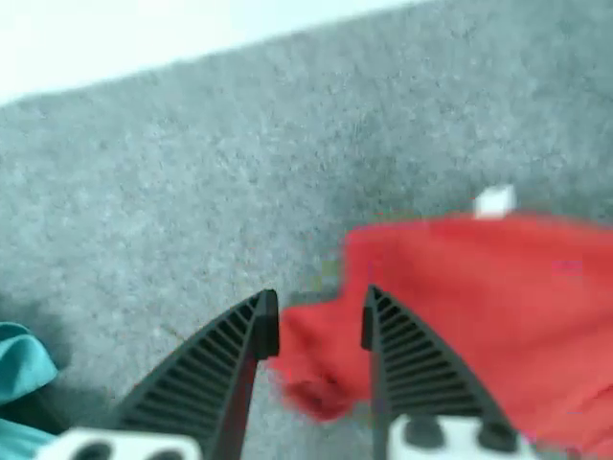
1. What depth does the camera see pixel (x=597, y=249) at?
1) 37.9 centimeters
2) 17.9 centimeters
2
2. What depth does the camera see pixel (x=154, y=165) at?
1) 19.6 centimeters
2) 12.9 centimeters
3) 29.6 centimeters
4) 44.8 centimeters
3
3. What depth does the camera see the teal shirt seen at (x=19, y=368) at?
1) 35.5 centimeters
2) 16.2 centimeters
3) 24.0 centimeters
3
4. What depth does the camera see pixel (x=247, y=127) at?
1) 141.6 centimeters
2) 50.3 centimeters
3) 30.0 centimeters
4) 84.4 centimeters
3
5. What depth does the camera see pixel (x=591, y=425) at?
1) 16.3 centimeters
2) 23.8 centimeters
1
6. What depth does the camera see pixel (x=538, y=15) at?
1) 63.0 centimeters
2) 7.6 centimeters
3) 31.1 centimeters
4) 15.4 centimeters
3
